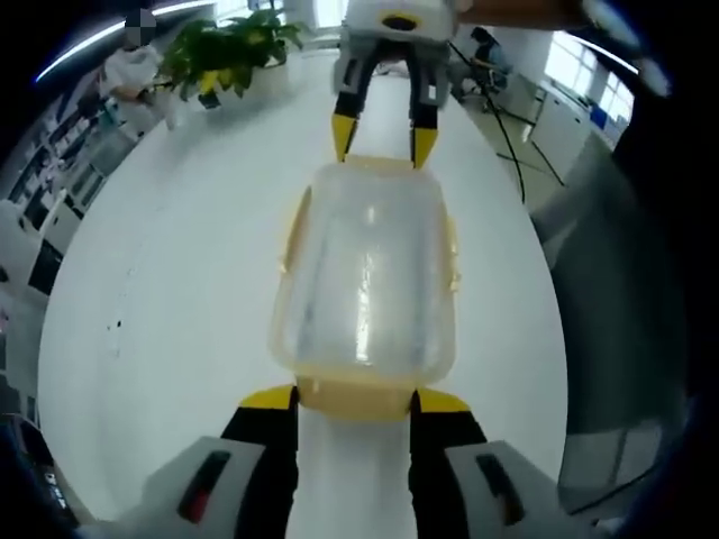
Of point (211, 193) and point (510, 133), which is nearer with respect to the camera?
point (211, 193)

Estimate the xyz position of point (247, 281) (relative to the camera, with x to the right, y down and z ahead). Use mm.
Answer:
(-114, 3, 232)

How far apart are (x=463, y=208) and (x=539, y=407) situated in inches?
10.08

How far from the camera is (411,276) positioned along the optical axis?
0.668 feet

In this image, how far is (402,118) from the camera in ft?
1.291

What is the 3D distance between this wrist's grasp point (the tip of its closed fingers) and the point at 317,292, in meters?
0.087

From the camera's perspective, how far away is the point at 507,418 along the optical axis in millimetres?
162

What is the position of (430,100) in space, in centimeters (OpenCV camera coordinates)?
(6.3, -14.9, 15.0)

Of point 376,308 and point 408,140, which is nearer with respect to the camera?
point 376,308

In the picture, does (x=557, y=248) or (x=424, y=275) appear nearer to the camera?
(x=424, y=275)

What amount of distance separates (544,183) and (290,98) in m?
2.529

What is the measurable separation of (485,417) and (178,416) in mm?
306

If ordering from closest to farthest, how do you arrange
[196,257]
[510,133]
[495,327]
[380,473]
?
[380,473], [495,327], [196,257], [510,133]

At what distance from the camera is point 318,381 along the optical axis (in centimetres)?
10.9

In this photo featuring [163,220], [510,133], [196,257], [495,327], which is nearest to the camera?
[495,327]

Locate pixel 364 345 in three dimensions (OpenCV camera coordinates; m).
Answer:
(0.006, 0.052, 0.179)

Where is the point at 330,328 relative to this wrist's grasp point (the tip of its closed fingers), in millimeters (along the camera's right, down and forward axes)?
(-18, -11, 60)

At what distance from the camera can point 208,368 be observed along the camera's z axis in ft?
0.622

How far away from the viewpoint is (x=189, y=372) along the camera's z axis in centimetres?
18.6

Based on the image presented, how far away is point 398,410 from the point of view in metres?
0.107

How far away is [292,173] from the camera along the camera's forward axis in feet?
1.014

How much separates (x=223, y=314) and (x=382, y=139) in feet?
1.153

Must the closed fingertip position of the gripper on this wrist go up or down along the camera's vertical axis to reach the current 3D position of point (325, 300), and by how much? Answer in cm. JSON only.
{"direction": "up", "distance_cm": 3.2}

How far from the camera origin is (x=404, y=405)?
10.6 cm

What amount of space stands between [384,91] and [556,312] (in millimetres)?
622

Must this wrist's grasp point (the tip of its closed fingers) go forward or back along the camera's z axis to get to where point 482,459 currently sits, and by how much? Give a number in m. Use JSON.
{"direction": "back", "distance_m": 0.078}

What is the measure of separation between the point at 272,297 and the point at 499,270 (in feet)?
0.811
